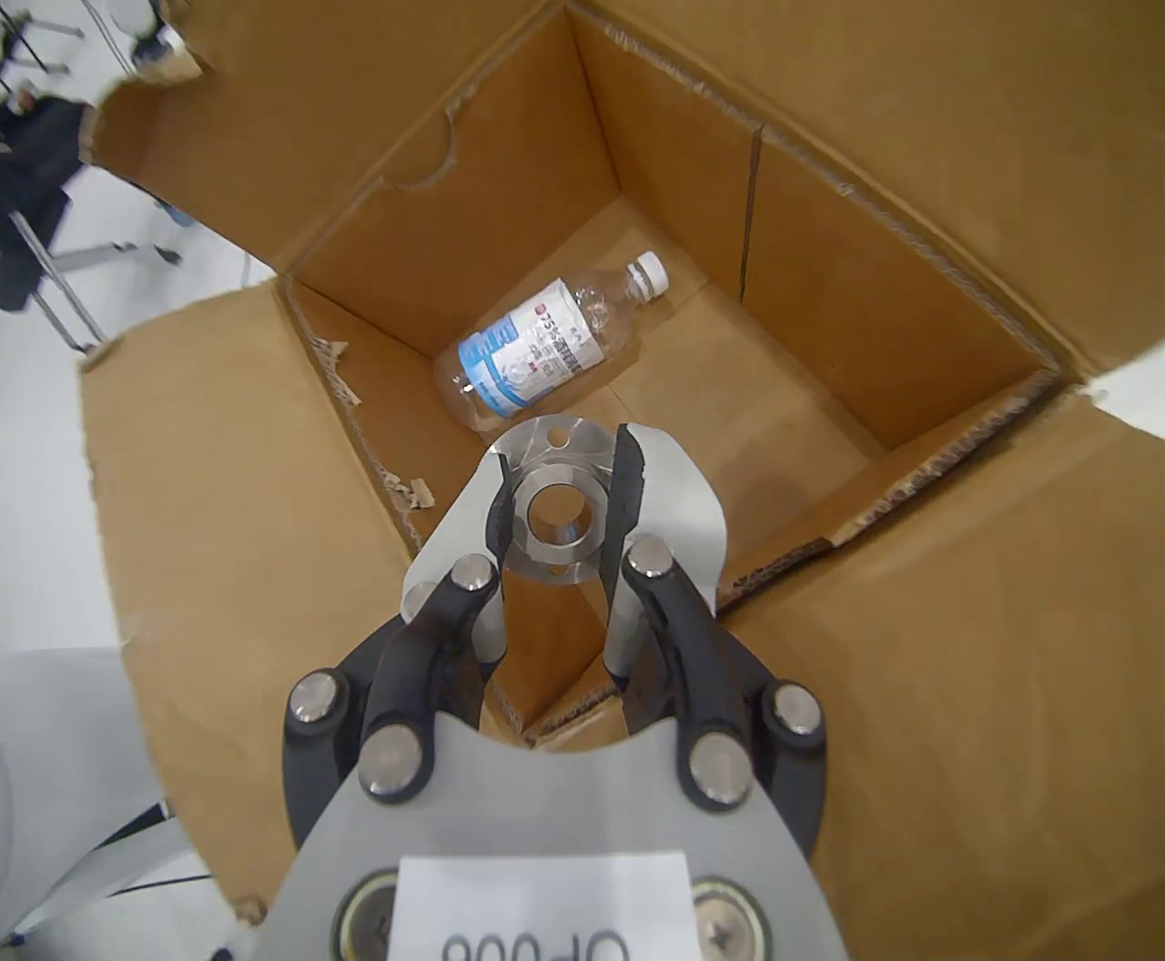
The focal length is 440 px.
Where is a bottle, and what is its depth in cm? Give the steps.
Pixel: (576, 321)
Opposite edges: (447, 403), (664, 268)
Span in pixels = √((664 - 447)² + (403 - 268)²) = 256 px
Physical span ≈ 18.3 cm
Depth = focal length · physical span / span in pixels = 440 · 18.3 / 256 = 31.5 cm
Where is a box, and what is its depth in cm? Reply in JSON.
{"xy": [831, 351], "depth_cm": 25.4}
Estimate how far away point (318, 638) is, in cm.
17.5
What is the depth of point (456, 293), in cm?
35.1
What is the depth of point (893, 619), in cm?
12.1
